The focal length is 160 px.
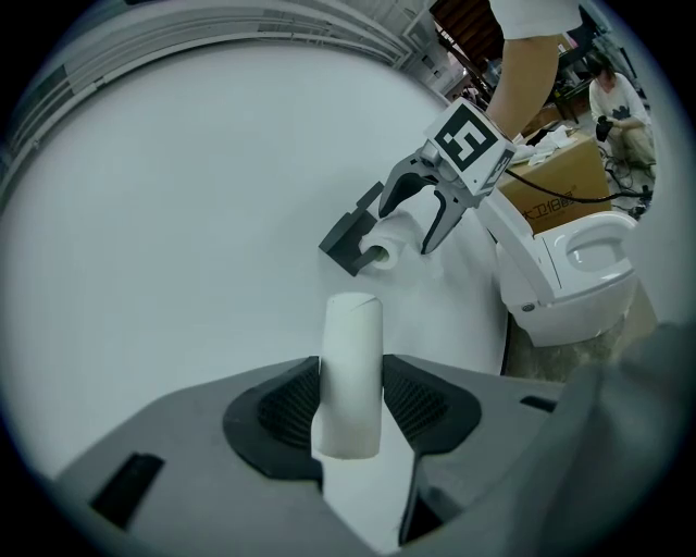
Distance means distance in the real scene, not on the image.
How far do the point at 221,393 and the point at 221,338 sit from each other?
23.5cm

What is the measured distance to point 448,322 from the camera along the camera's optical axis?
0.454 meters

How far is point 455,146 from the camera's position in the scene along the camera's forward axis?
0.121 m

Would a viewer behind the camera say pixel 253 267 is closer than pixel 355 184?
Yes

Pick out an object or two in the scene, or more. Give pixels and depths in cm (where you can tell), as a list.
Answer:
- cardboard box [555, 180]
- old cardboard tube [350, 375]: 8.4 cm

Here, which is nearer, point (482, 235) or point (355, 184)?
point (355, 184)

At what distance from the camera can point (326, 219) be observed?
0.344 metres

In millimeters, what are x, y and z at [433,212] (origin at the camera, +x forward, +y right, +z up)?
(549, 314, 239)

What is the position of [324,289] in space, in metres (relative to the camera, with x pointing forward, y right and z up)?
(0.307, -0.046, -0.025)

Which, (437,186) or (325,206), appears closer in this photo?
(437,186)

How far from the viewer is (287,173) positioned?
0.324 meters

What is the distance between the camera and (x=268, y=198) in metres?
0.293

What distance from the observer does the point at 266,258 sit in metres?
0.272

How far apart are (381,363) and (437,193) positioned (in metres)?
0.214

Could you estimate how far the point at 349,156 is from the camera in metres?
0.425

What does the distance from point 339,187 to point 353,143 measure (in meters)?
0.230

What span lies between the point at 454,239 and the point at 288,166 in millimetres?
618

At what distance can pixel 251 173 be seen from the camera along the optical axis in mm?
286
